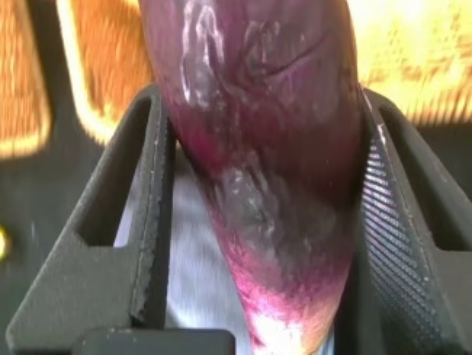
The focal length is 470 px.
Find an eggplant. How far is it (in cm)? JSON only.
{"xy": [247, 22], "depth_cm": 8.8}
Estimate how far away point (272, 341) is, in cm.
14.5
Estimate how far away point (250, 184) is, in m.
0.104
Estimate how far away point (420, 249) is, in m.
0.081
